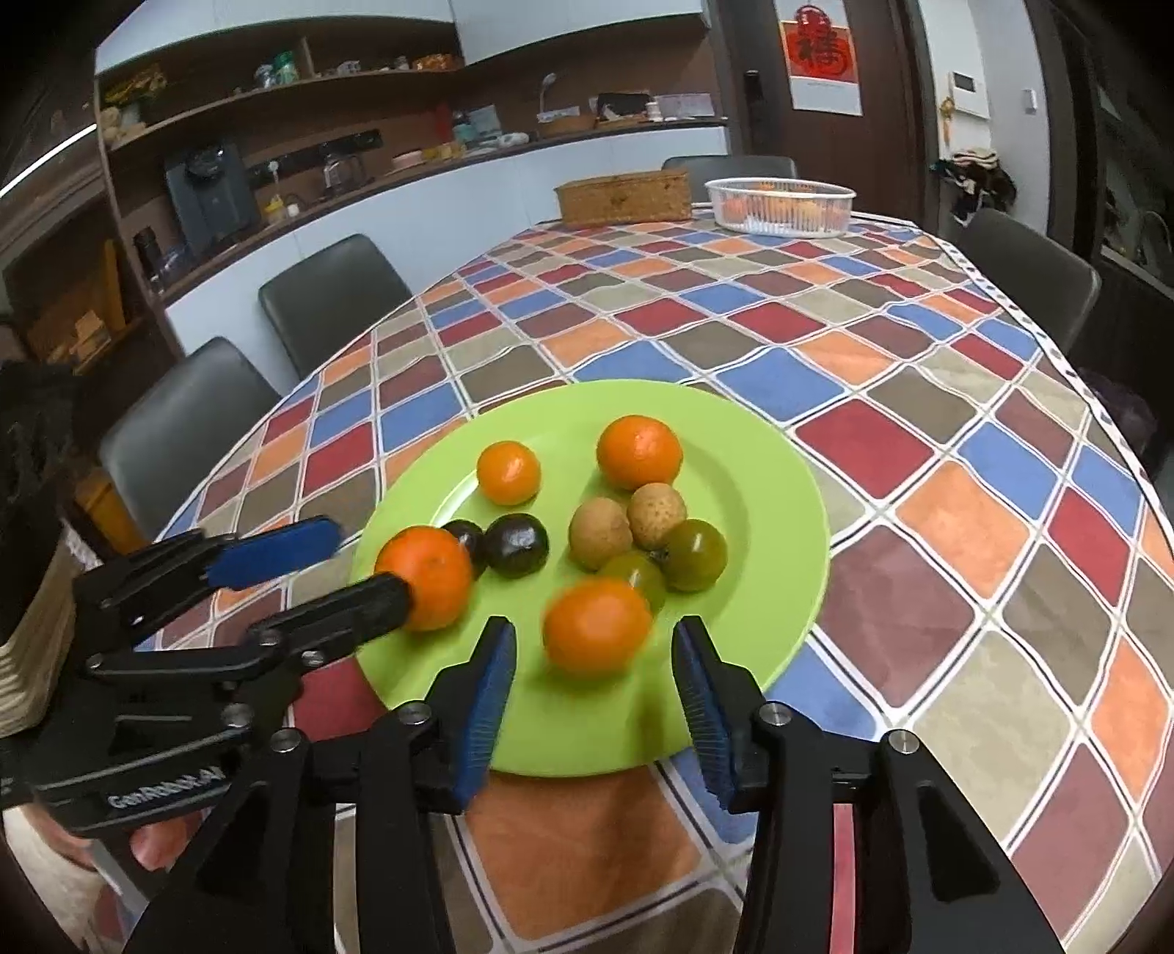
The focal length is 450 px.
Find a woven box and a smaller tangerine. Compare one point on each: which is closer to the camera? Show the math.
Woven box: pixel (633, 197), depth ≈ 69.7 cm
Smaller tangerine: pixel (507, 465), depth ≈ 21.5 cm
Compare the depths: 21.5 < 69.7
Closer: smaller tangerine
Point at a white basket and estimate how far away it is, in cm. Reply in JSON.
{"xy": [756, 207], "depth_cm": 54.2}
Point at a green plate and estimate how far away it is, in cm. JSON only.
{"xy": [743, 478], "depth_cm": 20.2}
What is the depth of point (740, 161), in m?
0.876
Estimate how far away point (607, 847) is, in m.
0.116
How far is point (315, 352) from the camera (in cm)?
84.0
